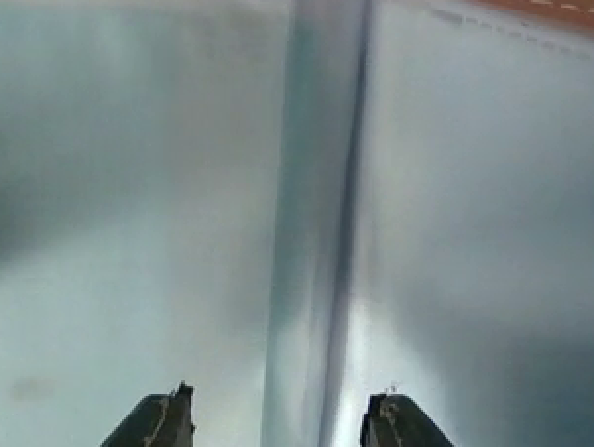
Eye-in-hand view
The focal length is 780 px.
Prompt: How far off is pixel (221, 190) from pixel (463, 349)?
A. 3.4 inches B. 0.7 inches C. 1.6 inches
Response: C.

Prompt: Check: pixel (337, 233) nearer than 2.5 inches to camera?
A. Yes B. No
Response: B.

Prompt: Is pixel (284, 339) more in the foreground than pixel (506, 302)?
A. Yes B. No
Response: B.

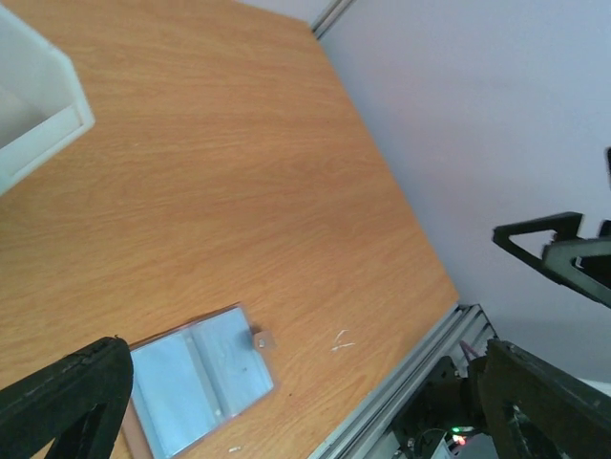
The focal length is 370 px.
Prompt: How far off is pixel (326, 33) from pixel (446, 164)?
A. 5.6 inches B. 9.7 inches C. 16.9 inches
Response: C.

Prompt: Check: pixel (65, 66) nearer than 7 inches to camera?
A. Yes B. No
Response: B.

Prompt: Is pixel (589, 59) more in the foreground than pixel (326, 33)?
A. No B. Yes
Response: B.

